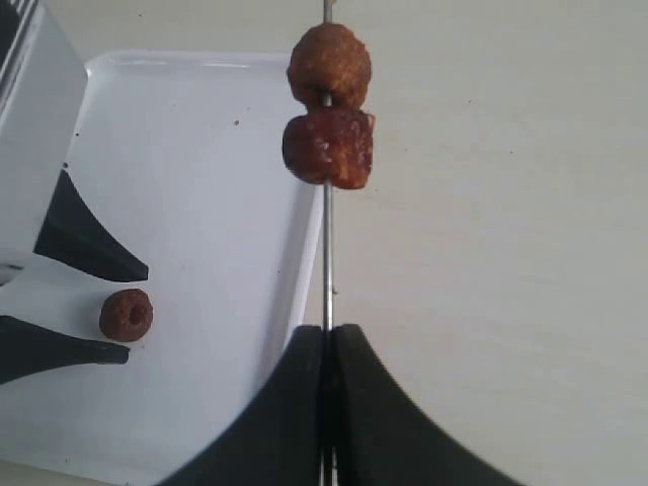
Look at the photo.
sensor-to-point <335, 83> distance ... 11 cm.
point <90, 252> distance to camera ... 22 cm.
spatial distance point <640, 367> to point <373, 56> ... 23 cm.
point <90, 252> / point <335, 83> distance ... 16 cm.
